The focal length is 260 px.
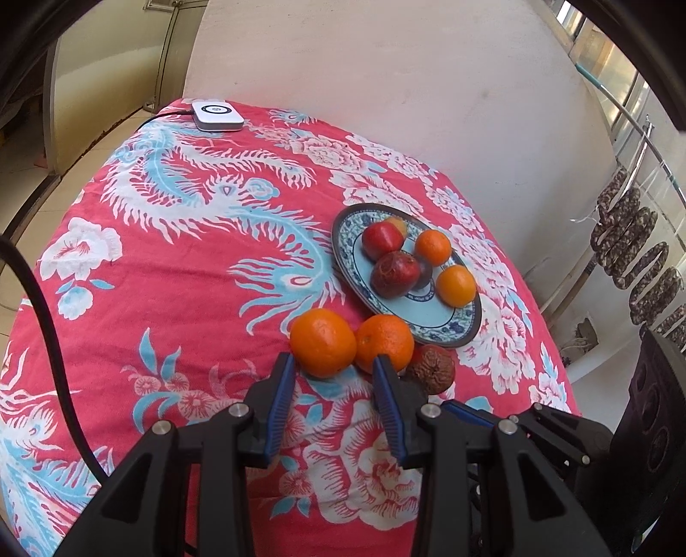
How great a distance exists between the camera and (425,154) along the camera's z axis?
1.530ft

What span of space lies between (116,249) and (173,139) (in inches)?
6.69

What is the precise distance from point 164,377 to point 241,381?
38mm

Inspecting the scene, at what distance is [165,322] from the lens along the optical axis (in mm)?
115

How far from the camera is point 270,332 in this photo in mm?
137

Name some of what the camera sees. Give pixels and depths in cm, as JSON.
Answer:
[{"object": "orange", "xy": [323, 348], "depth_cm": 11.6}]

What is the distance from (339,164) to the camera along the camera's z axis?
12.03 inches

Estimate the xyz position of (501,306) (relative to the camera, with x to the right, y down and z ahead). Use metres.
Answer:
(0.198, 0.016, 0.258)

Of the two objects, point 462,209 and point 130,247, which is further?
point 462,209

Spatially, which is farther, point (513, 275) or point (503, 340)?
point (513, 275)

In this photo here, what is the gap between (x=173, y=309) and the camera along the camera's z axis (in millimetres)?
121

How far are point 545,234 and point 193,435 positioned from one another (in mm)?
1129

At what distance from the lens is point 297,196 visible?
0.221 meters

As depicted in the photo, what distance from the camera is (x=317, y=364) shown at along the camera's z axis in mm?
117

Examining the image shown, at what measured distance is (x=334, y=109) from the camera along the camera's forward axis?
0.372 meters

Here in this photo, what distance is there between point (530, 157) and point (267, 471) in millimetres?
795

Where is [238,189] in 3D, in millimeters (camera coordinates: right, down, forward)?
(-76, -85, 195)

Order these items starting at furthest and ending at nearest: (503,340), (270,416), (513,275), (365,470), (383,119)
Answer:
(383,119)
(513,275)
(503,340)
(365,470)
(270,416)
